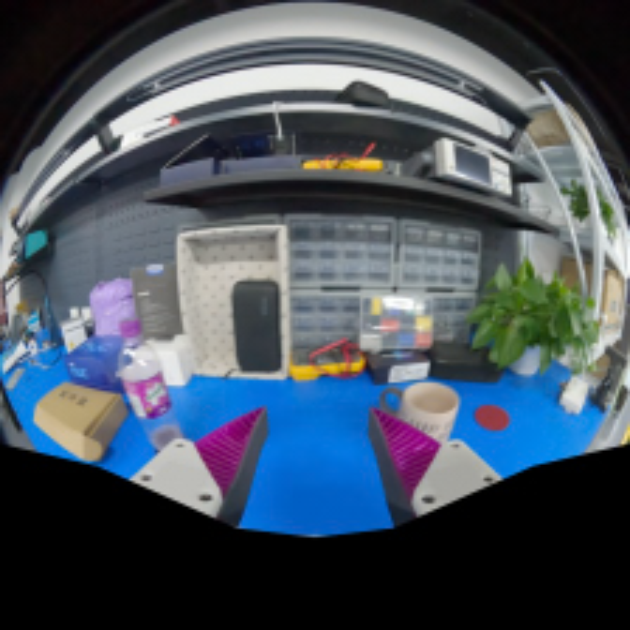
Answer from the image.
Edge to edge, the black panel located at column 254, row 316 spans 10 centimeters.
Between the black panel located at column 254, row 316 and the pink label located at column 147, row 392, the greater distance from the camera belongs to the black panel.
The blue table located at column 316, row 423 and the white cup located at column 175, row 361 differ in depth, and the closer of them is the blue table.
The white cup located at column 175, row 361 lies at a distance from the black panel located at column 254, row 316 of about 22 centimeters.
